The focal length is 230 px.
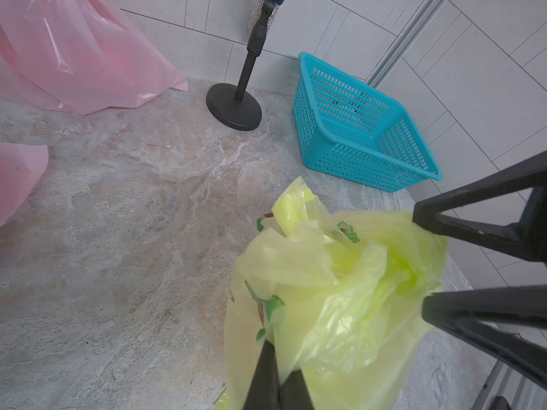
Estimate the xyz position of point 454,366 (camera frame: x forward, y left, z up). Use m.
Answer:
(0.374, -0.314, -0.261)

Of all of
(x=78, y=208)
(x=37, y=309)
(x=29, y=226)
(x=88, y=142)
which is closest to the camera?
(x=37, y=309)

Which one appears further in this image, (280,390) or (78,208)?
(78,208)

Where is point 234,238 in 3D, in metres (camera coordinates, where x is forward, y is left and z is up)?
(0.326, 0.055, -0.045)

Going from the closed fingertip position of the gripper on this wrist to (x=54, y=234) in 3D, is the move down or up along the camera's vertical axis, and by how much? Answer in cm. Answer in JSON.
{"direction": "up", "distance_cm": 2.5}

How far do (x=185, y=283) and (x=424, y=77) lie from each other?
733mm

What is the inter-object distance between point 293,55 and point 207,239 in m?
0.47

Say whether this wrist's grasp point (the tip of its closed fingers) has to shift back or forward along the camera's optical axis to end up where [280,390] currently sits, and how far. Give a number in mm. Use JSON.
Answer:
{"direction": "back", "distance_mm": 29}

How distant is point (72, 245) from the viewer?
24.7 cm

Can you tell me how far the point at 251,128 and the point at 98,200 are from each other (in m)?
0.28

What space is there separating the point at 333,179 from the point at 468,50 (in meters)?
0.43

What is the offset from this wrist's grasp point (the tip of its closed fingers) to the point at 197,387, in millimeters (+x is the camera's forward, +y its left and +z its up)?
(133, 79, -118)

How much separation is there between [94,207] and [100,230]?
2.8 centimetres

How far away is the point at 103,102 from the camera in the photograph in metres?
0.31

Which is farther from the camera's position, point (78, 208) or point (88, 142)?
point (88, 142)

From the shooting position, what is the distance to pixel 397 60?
659 mm

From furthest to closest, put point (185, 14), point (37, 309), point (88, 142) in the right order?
1. point (185, 14)
2. point (88, 142)
3. point (37, 309)

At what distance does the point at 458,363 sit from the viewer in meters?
0.38

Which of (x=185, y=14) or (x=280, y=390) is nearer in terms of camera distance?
(x=280, y=390)

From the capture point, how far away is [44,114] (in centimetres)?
30.7

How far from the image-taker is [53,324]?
21.1 cm

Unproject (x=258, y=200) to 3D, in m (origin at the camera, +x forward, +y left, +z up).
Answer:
(0.379, 0.024, 0.006)

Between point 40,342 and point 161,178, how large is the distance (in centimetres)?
19.9

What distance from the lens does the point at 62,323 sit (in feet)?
0.70

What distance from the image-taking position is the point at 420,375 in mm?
337

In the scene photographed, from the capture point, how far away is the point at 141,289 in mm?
252

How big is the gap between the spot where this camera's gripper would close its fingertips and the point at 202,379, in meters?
0.20
